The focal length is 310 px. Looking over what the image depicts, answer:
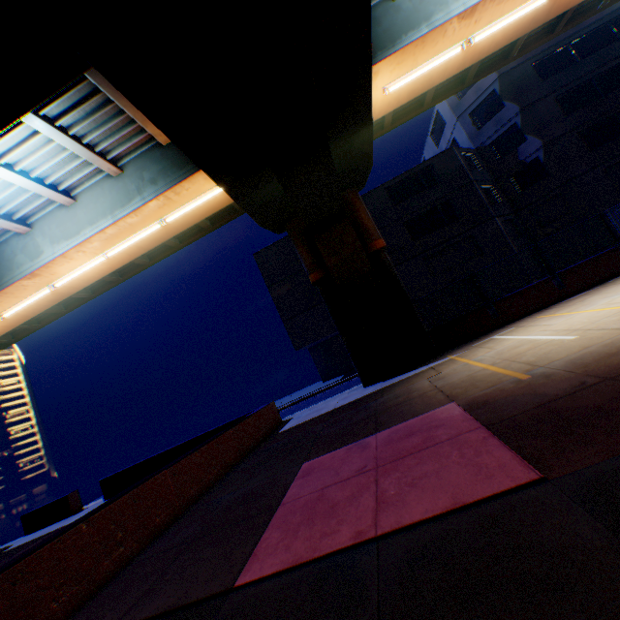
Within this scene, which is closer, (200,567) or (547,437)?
(547,437)

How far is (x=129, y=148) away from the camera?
28.9 feet

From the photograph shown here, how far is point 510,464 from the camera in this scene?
2.91 m

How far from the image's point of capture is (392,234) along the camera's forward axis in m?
22.8

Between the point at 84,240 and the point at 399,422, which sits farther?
the point at 84,240

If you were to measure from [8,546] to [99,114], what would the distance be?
1807cm

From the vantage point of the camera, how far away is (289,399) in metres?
26.2

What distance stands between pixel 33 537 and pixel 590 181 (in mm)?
35748

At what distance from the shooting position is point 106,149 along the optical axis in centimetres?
853

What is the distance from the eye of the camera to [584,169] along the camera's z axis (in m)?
20.6

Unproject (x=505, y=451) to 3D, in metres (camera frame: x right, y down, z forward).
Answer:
(1.99, 1.44, 3.16)

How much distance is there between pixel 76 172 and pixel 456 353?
12.7 meters

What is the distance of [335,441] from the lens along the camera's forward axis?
251 inches

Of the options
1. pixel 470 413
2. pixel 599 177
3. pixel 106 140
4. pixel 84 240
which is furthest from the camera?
pixel 599 177

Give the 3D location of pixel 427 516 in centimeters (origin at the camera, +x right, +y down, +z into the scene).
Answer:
(103, 181, 271)

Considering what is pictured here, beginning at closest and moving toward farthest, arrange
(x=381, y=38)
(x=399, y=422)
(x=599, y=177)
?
(x=399, y=422) → (x=381, y=38) → (x=599, y=177)

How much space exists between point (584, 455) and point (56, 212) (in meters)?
12.8

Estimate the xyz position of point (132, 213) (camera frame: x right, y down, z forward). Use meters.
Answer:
(-5.12, -2.77, 8.92)

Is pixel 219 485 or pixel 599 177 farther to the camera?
pixel 599 177

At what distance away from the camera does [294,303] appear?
78.5 ft

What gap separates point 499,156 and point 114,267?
1073 inches

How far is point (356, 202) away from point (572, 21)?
34.8 feet

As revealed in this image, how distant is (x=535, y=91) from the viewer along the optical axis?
2159cm
